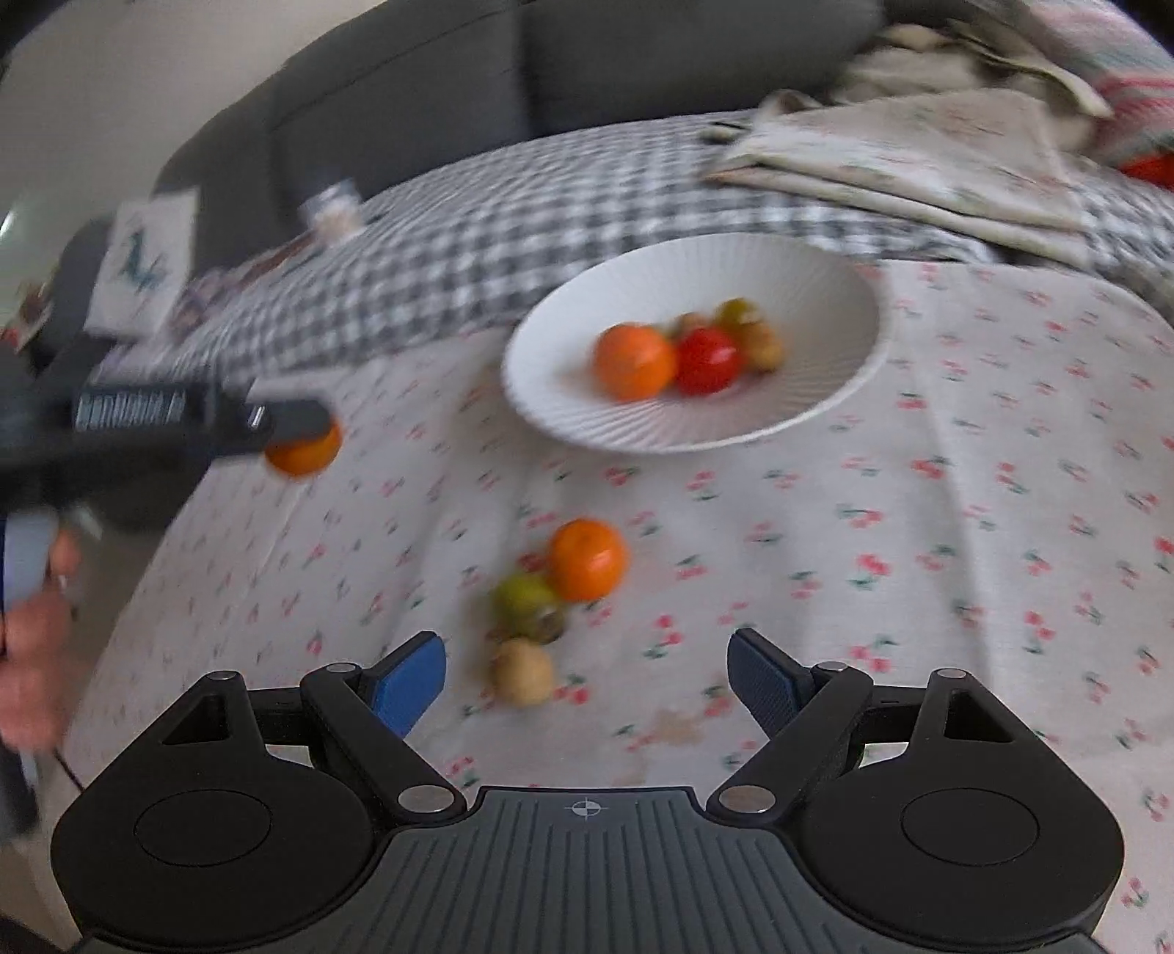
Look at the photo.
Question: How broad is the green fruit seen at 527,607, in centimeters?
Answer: 2.9 centimetres

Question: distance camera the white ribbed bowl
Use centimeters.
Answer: 28.1 centimetres

